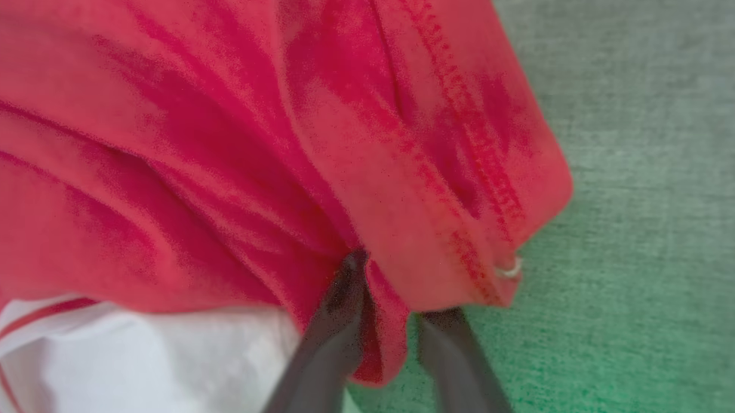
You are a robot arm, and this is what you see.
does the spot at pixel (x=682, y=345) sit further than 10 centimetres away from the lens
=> No
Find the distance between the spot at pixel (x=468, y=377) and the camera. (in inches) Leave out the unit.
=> 2.4
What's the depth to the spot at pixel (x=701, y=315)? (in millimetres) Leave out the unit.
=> 70
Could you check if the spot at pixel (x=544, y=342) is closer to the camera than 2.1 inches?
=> No
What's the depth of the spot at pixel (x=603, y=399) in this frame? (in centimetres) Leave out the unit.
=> 7.7
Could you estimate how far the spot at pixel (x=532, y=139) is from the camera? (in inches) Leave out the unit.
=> 2.9
